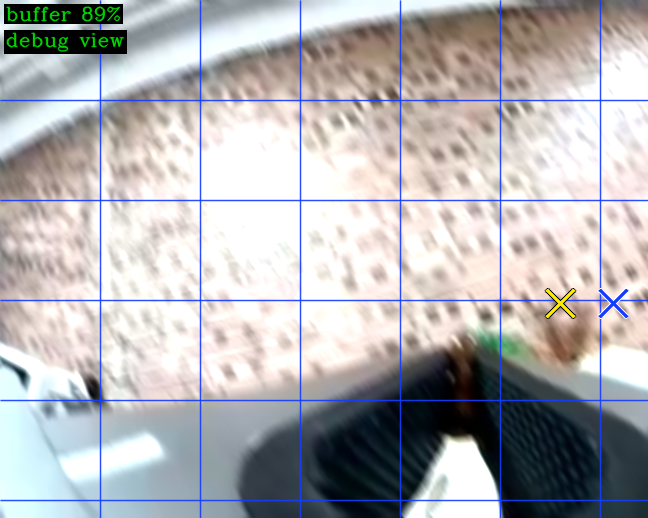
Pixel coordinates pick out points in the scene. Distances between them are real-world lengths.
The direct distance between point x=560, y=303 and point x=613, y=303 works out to 21.7 centimetres.
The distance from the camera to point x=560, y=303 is 94.7 centimetres.
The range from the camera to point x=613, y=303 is 88.9 centimetres.
